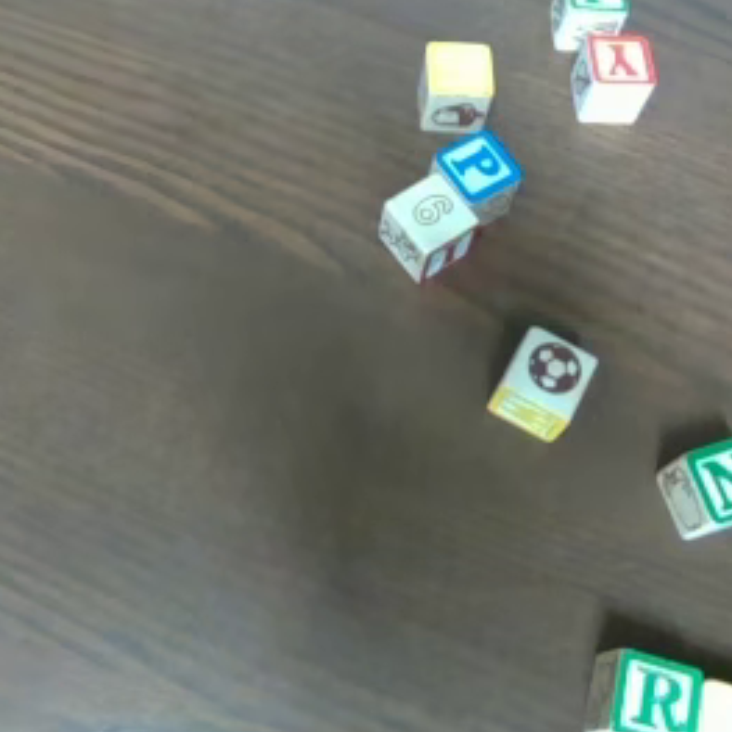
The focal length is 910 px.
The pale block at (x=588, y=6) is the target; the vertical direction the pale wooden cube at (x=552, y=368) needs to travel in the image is up.
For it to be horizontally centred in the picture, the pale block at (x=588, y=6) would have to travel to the left.
